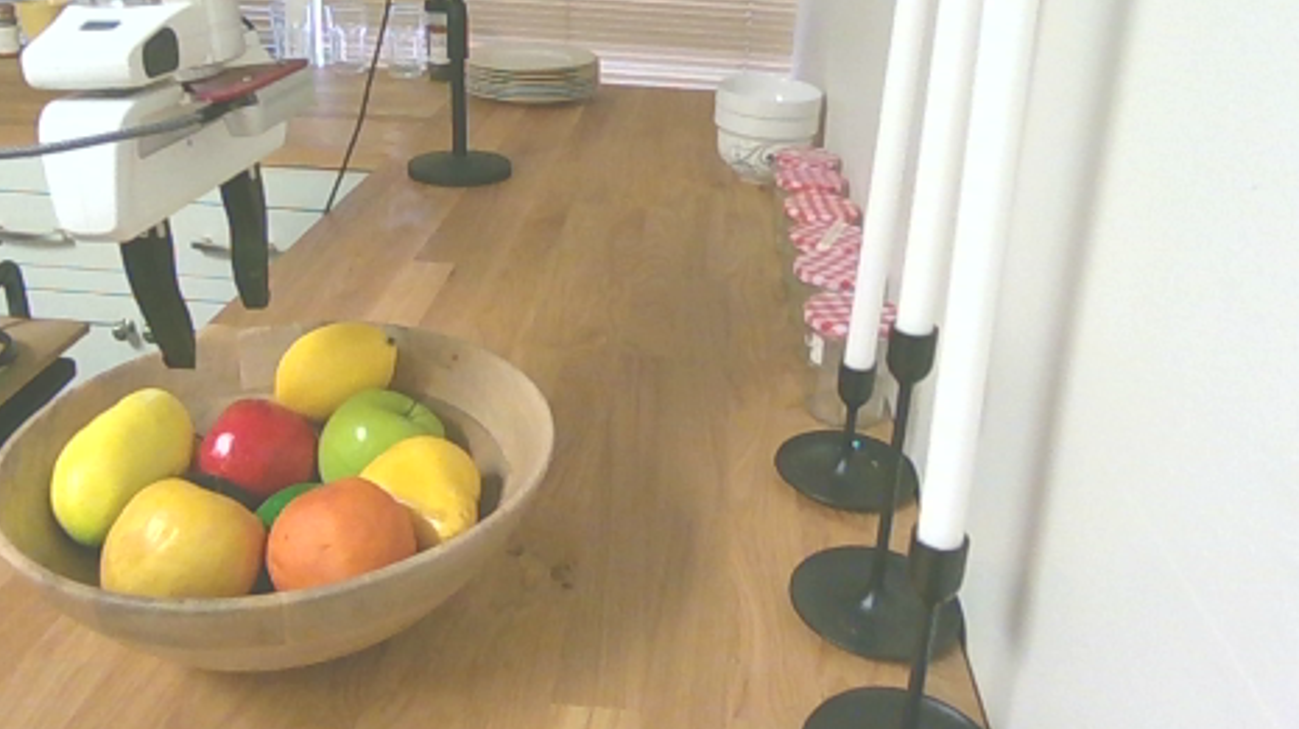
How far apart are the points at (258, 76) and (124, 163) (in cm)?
15.8
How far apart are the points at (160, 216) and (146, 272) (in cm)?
3.4
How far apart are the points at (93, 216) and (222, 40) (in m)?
0.122
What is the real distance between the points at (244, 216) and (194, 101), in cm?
9.9
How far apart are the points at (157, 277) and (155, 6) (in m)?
0.152
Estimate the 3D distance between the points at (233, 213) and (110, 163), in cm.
15.7
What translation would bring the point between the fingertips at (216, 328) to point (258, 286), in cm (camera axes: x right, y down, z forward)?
1.6, -2.5, 3.1
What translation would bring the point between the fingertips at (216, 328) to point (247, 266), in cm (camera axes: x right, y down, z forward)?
1.0, -3.8, 2.8
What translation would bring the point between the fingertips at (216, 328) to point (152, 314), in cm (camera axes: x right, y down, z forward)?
-1.5, -1.4, -5.9
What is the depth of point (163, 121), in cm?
61.1
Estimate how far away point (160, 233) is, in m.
0.617
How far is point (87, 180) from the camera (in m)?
0.562
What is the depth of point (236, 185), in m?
0.706
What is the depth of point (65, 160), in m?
0.562
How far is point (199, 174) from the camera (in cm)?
64.2
